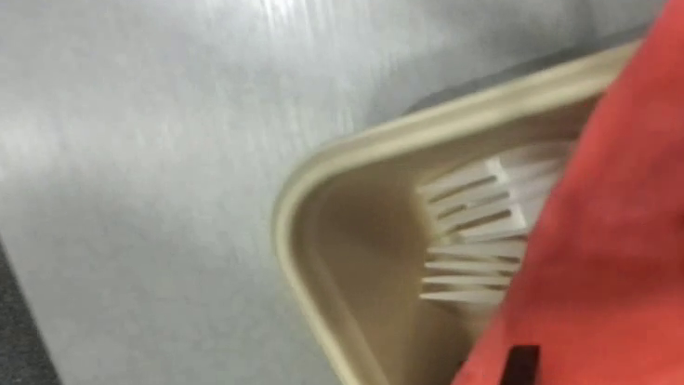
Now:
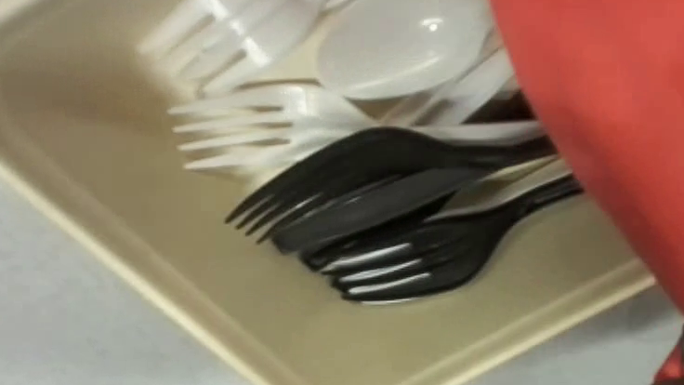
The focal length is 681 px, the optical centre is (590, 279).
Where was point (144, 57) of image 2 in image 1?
[419, 196]
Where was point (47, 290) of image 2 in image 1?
[242, 372]
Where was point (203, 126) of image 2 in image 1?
[451, 265]
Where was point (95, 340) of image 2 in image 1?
out of view
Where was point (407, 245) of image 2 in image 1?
out of view
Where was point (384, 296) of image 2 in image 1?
out of view
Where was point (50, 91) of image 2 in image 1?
[348, 221]
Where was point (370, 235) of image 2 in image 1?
out of view
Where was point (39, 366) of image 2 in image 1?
out of view
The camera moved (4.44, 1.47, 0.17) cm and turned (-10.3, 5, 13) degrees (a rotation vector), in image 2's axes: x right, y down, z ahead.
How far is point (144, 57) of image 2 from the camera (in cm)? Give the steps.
In image 1: (419, 196)
Lens distortion: small
Without the rotation = (419, 196) rotated by (10.3, -5, -13) degrees = (318, 115)
Shift in x = 318 - 144 = 174 px
Pixels from centre = 318 - 590 = -272 px
Depth = (focal length * move right - pixels from centre * move ahead) / shift = (681 * 4.44 - (-272) * 0.17) / 174 = (3023.64 - (-46.24)) / 174 = 3069.88 / 174 = 17.6 cm
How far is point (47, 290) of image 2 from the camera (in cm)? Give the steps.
In image 1: (242, 372)
Lens distortion: small
Without the rotation = (242, 372) rotated by (10.3, -5, -13) degrees = (189, 336)
Shift in x = 189 - 47 = 142 px
Pixels from centre = 189 - 590 = -401 px
Depth = (focal length * move right - pixels from centre * move ahead) / shift = (681 * 4.44 - (-401) * 0.17) / 142 = (3023.64 - (-68.17)) / 142 = 3091.81 / 142 = 21.8 cm
